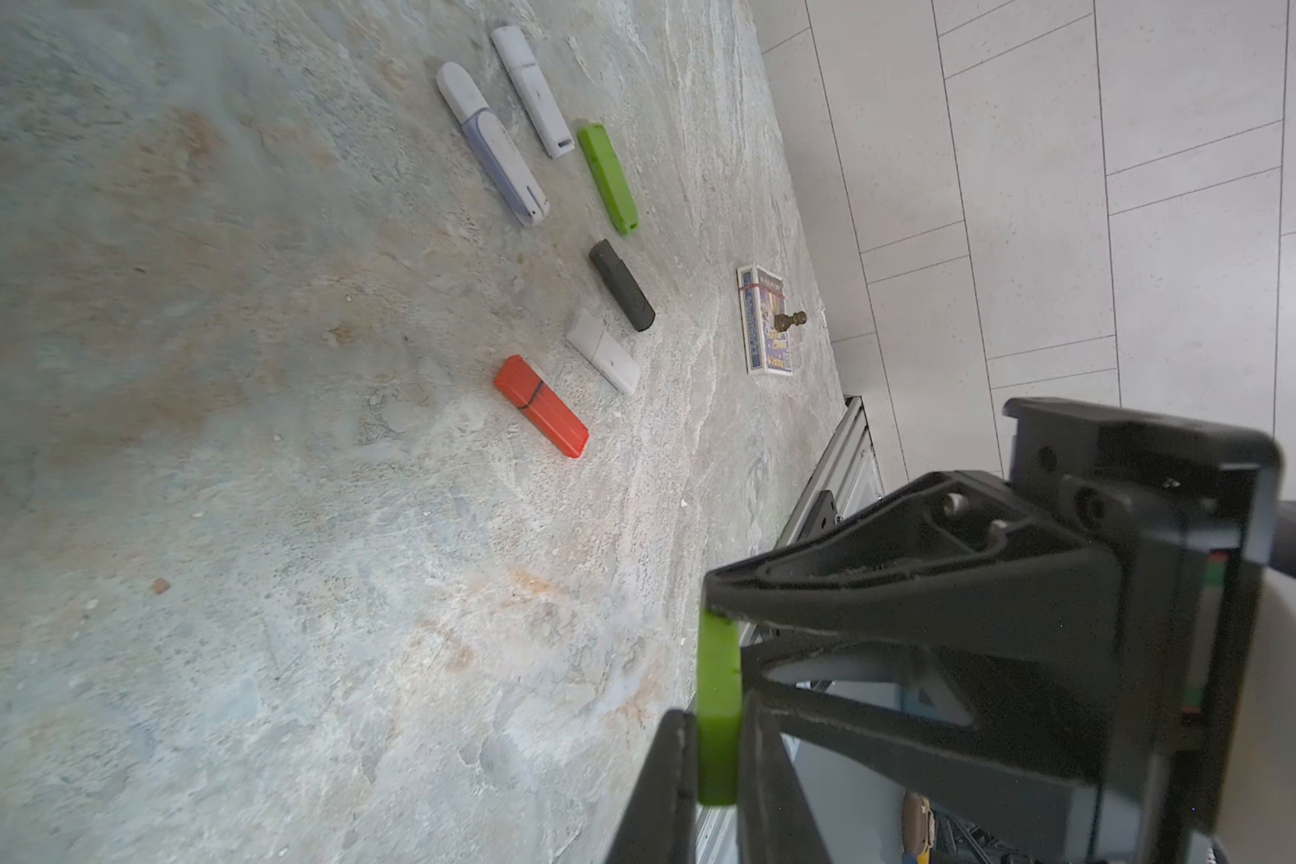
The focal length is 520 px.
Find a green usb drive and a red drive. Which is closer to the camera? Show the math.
Green usb drive: at (716, 669), depth ≈ 10.0 cm
Red drive: at (539, 405), depth ≈ 24.2 cm
Compare the depths: 10.0 < 24.2
Closer to the camera: green usb drive
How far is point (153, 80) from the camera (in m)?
0.145
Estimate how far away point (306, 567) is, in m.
0.164
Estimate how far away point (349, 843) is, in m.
0.166
